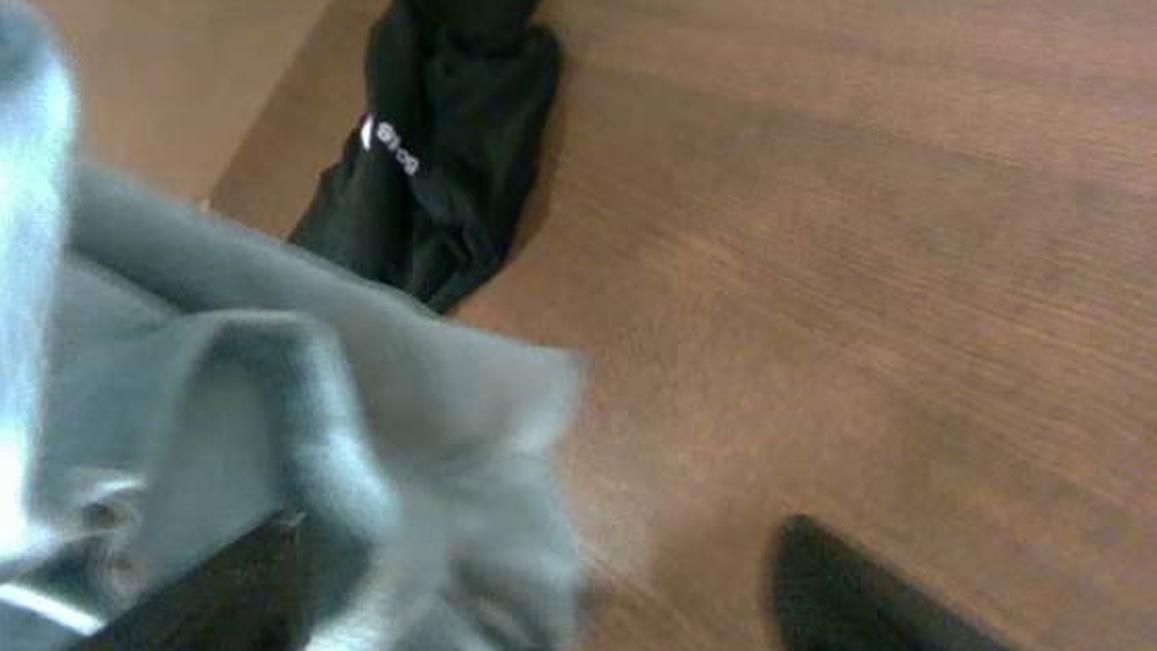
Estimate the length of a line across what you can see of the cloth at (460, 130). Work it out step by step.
True size ≈ 12.9 cm
Edge pixels: (368, 94), (536, 160)
Apparent size = √((536 - 368)² + (160 - 94)²) = 180 px
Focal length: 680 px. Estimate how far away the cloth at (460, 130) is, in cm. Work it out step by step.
Distance = focal length · true size / apparent size = 680 · 12.9 / 180 = 48.7 cm
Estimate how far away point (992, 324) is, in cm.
25.9
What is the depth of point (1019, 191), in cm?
27.0
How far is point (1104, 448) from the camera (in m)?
0.225
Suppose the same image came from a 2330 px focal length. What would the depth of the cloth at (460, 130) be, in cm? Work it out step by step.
Distance = focal length · true size / apparent size = 2330 · 12.9 / 180 = 167.0 cm
